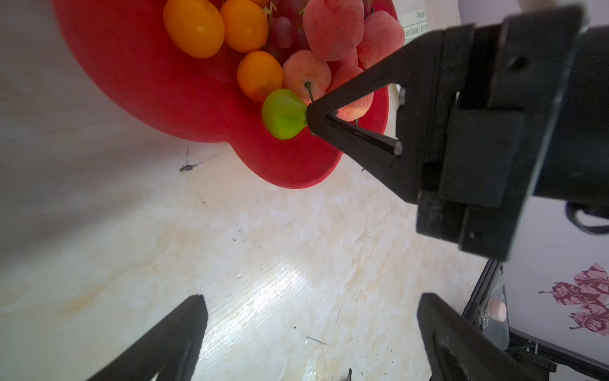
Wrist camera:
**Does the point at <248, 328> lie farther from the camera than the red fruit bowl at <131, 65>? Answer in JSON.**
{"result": true}

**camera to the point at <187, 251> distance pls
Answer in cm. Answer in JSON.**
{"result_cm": 15.6}

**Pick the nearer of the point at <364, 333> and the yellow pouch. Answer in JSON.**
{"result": null}

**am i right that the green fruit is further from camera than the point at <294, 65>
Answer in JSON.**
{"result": false}

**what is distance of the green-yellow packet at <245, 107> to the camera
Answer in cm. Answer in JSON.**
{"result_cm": null}

